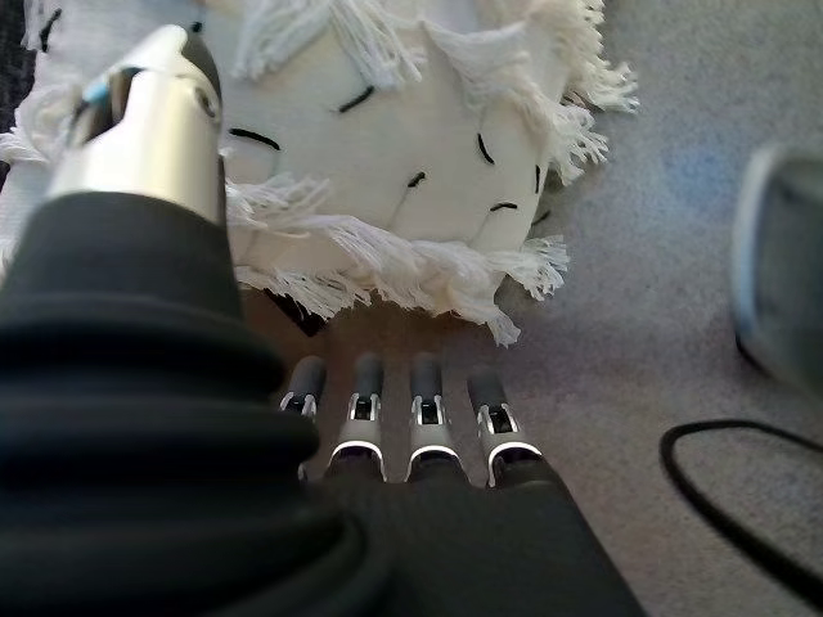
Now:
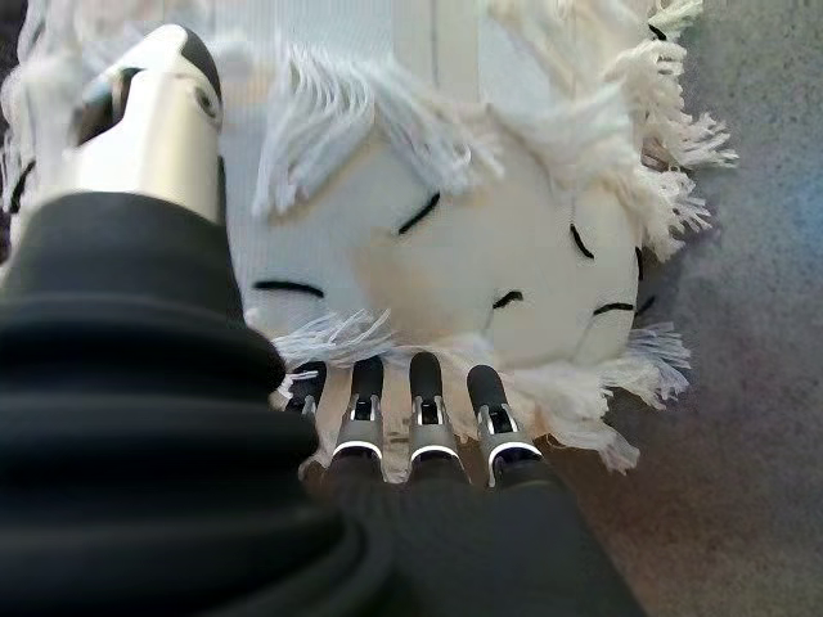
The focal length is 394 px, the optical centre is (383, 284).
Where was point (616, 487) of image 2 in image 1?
[500, 356]
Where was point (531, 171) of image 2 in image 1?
[449, 82]
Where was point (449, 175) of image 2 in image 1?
[380, 73]
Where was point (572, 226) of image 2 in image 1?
[479, 135]
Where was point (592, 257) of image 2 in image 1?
[493, 164]
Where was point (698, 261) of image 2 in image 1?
[591, 188]
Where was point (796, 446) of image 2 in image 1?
[625, 332]
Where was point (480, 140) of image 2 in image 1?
[408, 49]
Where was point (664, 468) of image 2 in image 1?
[535, 344]
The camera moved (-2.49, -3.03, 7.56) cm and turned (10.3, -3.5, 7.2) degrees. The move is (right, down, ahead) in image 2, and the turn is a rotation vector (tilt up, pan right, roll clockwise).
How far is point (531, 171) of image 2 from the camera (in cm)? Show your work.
In image 1: (449, 82)
Lens distortion: small
Without the rotation = (449, 82) rotated by (-10.3, 3.5, -7.2) degrees = (448, 156)
Parallax in x = 448 − 531 = -83 px
Pixels from centre = 448 − 383 = 65 px
Depth = (focal length × move right − pixels from centre × move ahead) ÷ parallax = (394 × (-2.49) − 65 × 7.56) ÷ (-83) = (-981.06 − 491.4) ÷ (-83) = -1472.46 ÷ (-83) = 17.7 cm
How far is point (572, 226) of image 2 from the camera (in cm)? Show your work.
In image 1: (479, 135)
Lens distortion: small
Without the rotation = (479, 135) rotated by (-10.3, 3.5, -7.2) degrees = (485, 198)
Parallax in x = 485 − 572 = -87 px
Pixels from centre = 485 − 383 = 102 px
Depth = (focal length × move right − pixels from centre × move ahead) ÷ parallax = (394 × (-2.49) − 102 × 7.56) ÷ (-87) = (-981.06 − 771.12) ÷ (-87) = -1752.18 ÷ (-87) = 20.1 cm
